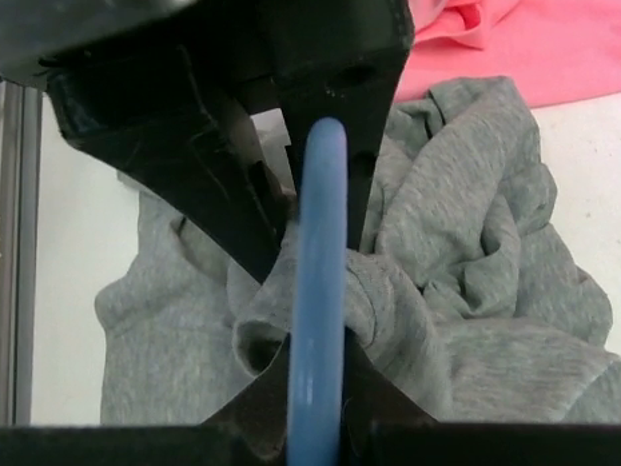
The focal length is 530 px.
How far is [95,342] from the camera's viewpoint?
300 mm

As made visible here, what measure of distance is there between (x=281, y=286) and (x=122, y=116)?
68 millimetres

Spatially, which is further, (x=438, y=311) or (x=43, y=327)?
(x=43, y=327)

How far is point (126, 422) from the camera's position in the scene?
0.273m

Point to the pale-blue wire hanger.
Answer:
[317, 386]

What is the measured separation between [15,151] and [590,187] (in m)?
0.374

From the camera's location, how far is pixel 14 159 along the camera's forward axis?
0.369 meters

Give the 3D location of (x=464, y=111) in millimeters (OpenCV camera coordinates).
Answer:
(80, -63, 273)

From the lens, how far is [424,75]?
1.069 feet

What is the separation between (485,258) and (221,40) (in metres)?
0.178

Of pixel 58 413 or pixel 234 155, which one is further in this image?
pixel 58 413

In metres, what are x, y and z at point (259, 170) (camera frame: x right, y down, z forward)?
(-0.011, -0.014, 0.119)

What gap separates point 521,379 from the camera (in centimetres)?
20.0

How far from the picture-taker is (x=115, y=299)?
294 millimetres

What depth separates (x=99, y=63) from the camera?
0.081 metres

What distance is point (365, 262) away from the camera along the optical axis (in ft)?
0.449

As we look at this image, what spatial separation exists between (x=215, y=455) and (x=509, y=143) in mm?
254

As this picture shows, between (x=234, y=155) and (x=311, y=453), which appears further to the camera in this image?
(x=234, y=155)
